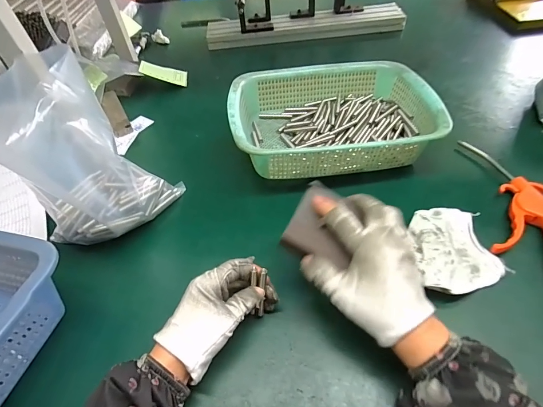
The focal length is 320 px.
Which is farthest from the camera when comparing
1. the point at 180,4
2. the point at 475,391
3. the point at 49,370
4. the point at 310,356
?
the point at 180,4

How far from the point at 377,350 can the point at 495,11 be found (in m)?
0.949

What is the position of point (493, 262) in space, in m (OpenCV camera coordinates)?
(0.245, 0.065, 0.355)

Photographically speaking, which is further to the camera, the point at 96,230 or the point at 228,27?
the point at 228,27

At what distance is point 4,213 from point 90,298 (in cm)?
18.1

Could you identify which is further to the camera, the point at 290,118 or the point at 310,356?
the point at 290,118

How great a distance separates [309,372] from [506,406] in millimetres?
153

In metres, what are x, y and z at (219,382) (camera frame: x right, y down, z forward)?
(-0.050, 0.172, 0.312)

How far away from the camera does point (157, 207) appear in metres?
0.447

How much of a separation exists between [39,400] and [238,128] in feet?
1.336

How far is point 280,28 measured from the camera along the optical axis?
2.666 feet

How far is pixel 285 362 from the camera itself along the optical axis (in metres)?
0.316

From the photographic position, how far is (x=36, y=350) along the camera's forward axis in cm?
33.2

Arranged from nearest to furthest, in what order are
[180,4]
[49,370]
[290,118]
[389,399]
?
[389,399] → [49,370] → [290,118] → [180,4]

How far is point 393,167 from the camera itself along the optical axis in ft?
1.545

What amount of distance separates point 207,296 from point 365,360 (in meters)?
0.164

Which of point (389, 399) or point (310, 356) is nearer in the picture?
point (389, 399)

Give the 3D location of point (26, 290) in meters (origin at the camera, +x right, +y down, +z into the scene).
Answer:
(-0.215, 0.076, 0.287)

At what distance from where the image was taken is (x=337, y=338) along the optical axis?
1.079ft

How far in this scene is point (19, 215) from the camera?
0.465 meters

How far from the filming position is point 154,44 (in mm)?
880

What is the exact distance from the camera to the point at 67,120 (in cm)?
31.6

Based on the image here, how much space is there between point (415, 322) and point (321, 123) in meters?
0.361
